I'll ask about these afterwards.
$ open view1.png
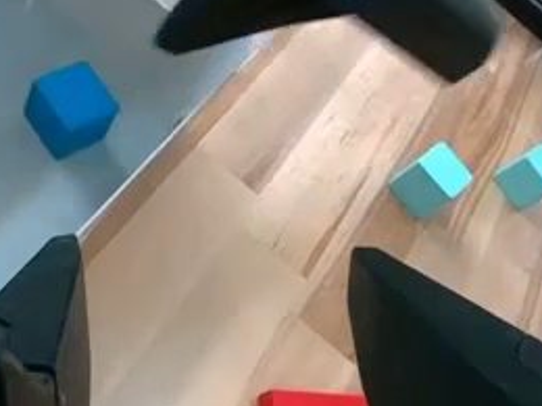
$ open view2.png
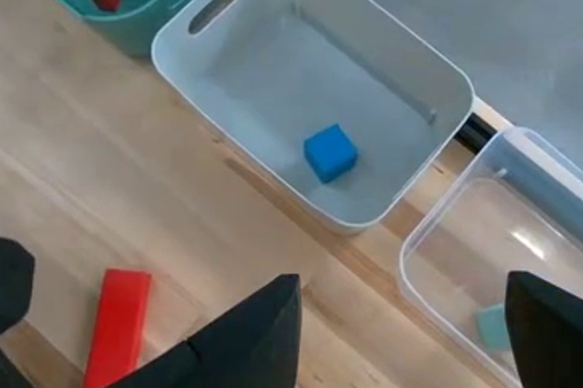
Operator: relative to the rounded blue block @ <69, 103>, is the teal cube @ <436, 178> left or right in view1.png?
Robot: right
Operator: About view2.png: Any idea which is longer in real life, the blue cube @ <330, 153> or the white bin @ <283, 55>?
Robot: white bin
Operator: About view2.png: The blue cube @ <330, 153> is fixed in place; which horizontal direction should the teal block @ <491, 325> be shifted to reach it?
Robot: left
